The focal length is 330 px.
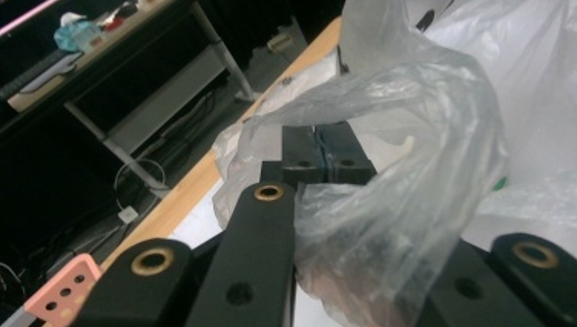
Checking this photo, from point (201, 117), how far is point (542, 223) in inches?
78.22

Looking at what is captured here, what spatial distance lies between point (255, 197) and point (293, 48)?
7.436ft

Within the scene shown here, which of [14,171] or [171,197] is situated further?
[14,171]

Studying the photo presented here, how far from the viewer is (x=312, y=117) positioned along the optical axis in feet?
0.444

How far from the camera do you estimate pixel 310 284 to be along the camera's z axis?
77 mm

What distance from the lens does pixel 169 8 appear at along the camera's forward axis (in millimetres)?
1091

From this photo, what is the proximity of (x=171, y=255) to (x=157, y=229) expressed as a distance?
41.7 centimetres

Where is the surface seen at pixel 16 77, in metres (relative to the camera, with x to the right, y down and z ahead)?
(-1.052, -0.332, 1.301)

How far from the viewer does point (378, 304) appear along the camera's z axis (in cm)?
6.5

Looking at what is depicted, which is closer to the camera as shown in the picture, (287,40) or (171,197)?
(171,197)

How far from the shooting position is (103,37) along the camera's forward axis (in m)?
1.128

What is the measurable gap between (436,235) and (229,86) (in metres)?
2.213

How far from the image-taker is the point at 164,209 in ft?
1.555

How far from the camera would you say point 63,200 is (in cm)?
156.6

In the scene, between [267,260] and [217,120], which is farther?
[217,120]

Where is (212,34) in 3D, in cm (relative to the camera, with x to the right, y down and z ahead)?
(-38.5, -65.5, 170.0)

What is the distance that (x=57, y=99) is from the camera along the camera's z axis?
90.8cm

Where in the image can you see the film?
[398, 171]
